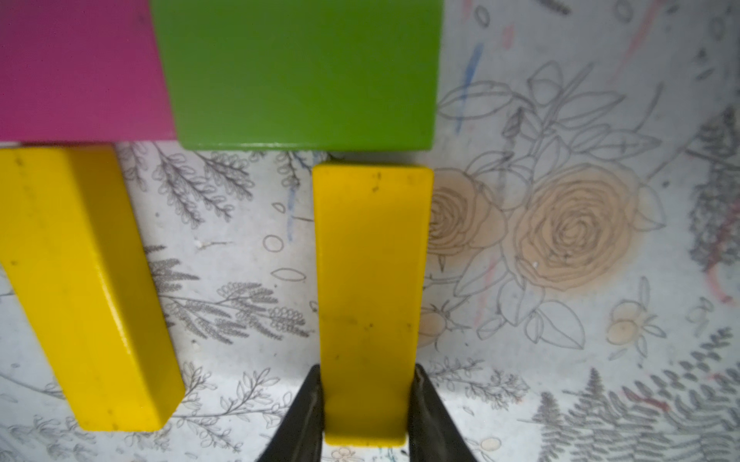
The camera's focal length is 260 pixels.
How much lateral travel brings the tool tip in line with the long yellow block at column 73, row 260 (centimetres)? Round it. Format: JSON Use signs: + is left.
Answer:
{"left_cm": 8}
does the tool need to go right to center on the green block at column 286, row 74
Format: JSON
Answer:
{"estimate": false}
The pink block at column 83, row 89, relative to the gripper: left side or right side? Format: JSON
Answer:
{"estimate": "left"}
